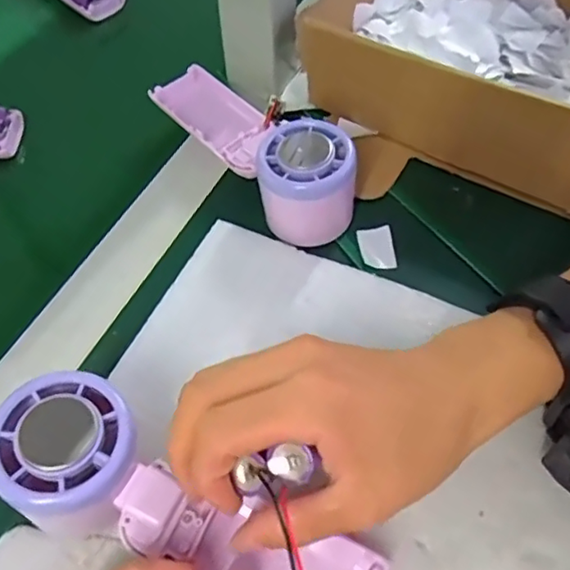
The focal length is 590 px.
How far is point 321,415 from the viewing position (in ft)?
0.685

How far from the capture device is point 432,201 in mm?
380

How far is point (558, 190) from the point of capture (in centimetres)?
36.0

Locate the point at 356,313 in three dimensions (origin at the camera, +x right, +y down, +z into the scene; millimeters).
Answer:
(39, 15, 322)

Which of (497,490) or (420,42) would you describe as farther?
(420,42)

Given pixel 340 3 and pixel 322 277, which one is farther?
pixel 340 3

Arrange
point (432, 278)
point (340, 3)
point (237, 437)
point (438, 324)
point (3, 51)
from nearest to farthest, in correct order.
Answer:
point (237, 437) → point (438, 324) → point (432, 278) → point (340, 3) → point (3, 51)

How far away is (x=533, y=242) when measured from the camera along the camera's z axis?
360 mm

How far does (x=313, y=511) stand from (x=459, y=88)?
249 mm

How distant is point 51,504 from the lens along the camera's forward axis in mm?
220

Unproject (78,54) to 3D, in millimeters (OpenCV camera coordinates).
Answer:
(-199, -222, 567)

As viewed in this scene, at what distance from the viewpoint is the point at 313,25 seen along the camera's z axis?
367mm

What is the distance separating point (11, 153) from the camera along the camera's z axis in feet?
1.346

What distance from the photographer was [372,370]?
22.7 cm

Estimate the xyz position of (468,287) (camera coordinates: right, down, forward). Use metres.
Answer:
(0.106, 0.002, 0.340)

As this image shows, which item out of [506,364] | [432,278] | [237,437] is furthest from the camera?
[432,278]

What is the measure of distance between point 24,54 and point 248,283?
382mm

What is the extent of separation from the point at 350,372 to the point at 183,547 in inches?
4.00

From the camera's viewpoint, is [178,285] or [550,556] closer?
[550,556]

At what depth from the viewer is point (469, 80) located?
13.12 inches

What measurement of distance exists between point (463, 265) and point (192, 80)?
224 millimetres

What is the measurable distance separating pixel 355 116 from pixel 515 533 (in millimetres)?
277

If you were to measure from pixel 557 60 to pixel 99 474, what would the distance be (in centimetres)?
41.9
